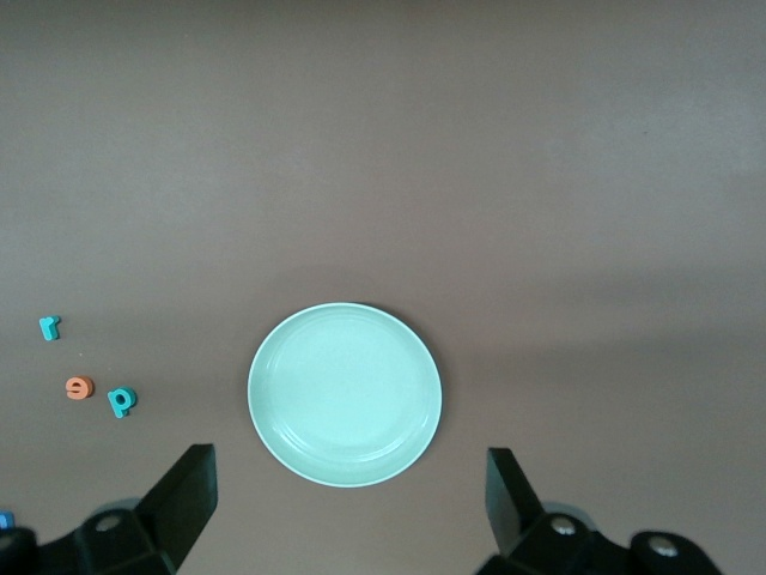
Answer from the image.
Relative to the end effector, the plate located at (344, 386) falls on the left.
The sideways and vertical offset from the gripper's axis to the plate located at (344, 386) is 3.0 cm to the left and 8.0 cm down.
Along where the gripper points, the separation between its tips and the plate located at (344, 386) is 31.8 cm.
